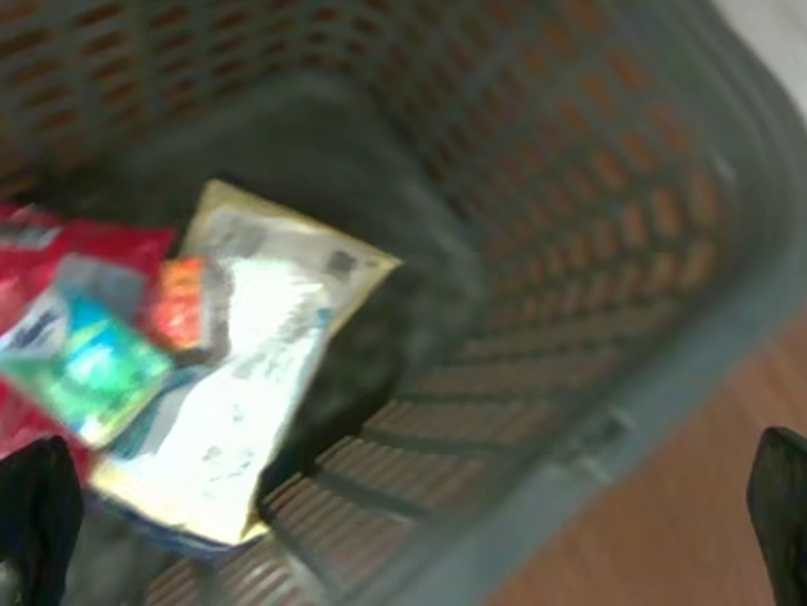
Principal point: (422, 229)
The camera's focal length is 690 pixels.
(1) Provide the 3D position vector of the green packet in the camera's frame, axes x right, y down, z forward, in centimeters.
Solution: (-17.2, 6.2, 33.3)
